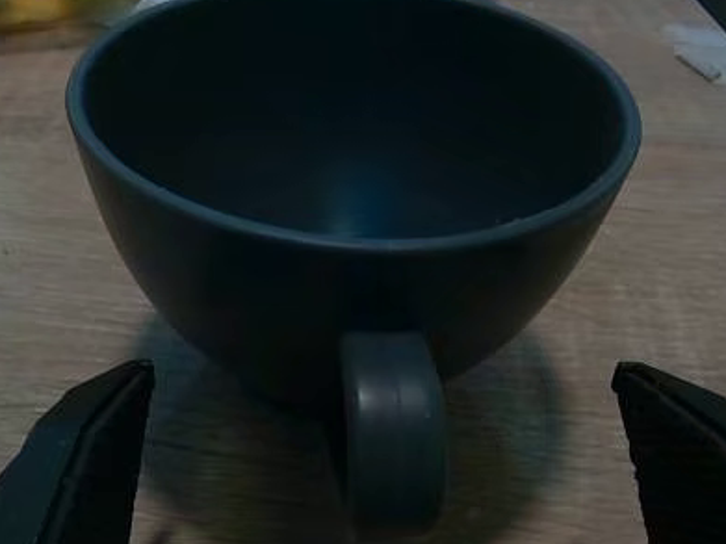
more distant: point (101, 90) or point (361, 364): Point (101, 90)
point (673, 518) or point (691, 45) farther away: Point (691, 45)
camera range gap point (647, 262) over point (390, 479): 125 mm
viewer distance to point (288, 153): 179 mm
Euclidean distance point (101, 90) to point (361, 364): 75 mm
